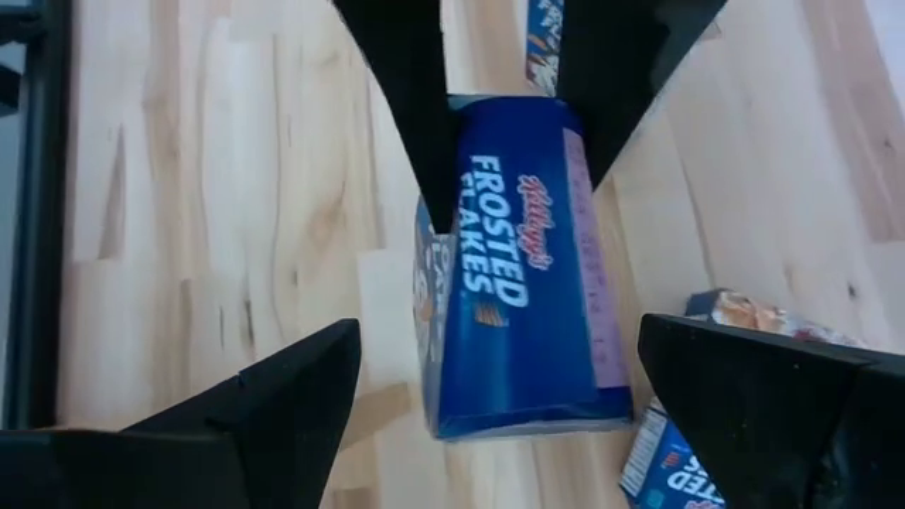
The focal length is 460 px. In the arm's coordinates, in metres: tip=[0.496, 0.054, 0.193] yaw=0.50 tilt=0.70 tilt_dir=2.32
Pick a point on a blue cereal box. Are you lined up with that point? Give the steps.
Blue cereal box: at (523, 366)
Spot straight below the gripper: (499, 338)
Offset right in the picture ≈ 0.007 m
Offset up in the picture ≈ -0.010 m
Picture right, in the arm's axes = (cos(yaw), sin(yaw)) = (cos(0.50), sin(0.50)) = (0.878, 0.479)
Picture up, in the arm's axes = (-sin(yaw), cos(yaw)) = (-0.479, 0.878)
Move = offset right · picture right + offset up · picture up = 0.007 · (0.878, 0.479) + (-0.010) · (-0.479, 0.878) = (0.011, -0.005) m
New position = tip + move = (0.496, 0.054) + (0.011, -0.005) = (0.507, 0.049) m
Distance to move = √(0.011² + (-0.005)²) = 0.012 m
Lined up (within 0.02 m)? 0.012 < 0.02, so yes
